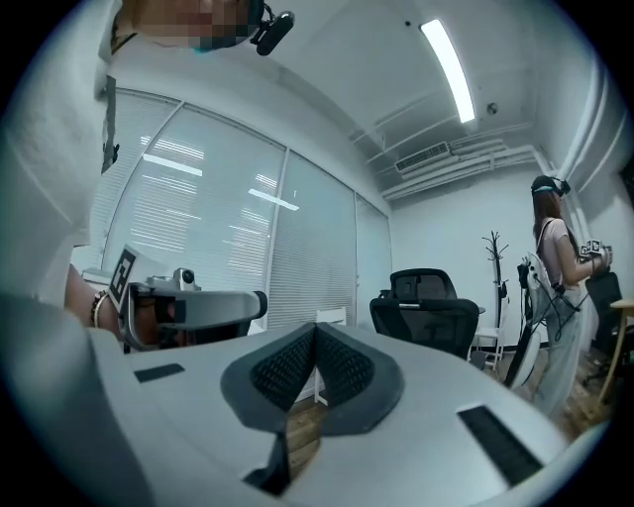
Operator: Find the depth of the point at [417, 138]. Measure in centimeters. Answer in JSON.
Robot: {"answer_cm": 199.4}
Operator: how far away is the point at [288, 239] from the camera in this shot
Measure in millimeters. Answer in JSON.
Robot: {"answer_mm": 1244}
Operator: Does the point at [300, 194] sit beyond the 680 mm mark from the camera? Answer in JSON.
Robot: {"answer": true}
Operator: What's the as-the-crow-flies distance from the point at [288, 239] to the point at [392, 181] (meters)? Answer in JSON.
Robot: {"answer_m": 2.819}
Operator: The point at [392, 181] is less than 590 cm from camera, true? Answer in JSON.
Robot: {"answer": true}
